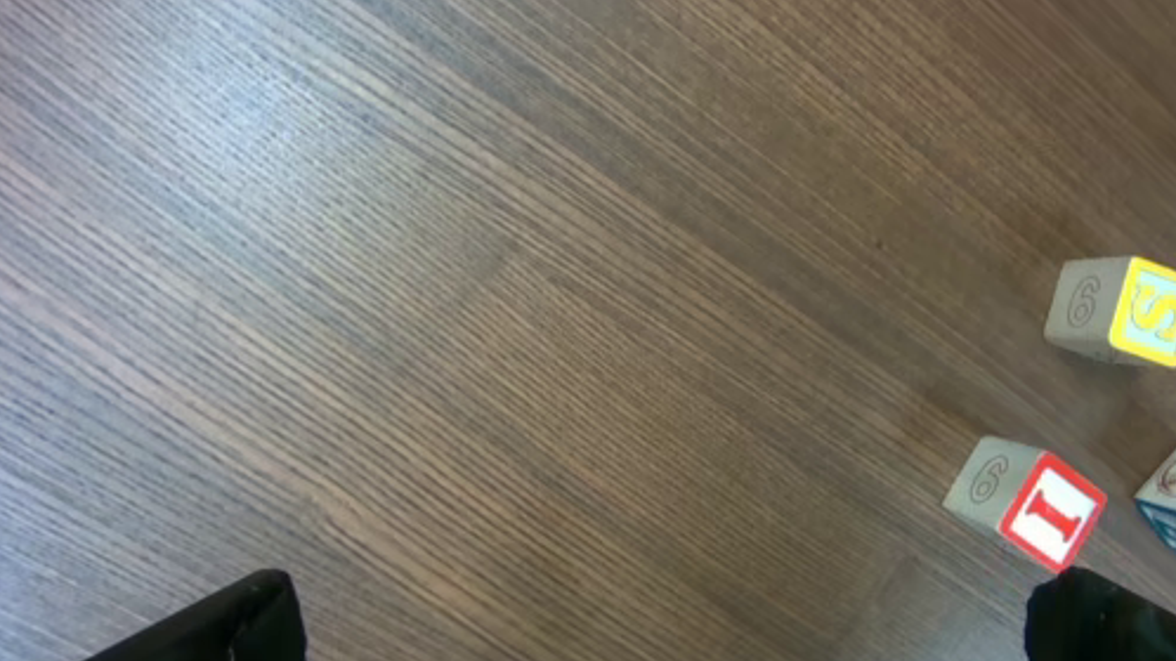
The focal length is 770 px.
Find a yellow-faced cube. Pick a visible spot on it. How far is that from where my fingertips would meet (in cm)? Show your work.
Where the fingertips would meet: at (672, 610), depth ≈ 9.5 cm
Yellow-faced cube: at (1120, 317), depth ≈ 24.0 cm
Ahead = object depth - fingertip depth = 24.0 - 9.5 = 14.5 cm
Right of the fingertips ≈ 14.0 cm
Down from the fingertips ≈ -4.1 cm
Straight-line distance = √(ahead² + right² + down²) = √(14.5² + 14.0² + (-4.1)²) = 20.6 cm
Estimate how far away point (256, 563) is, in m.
0.216
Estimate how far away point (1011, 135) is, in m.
0.263
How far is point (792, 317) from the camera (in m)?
0.248
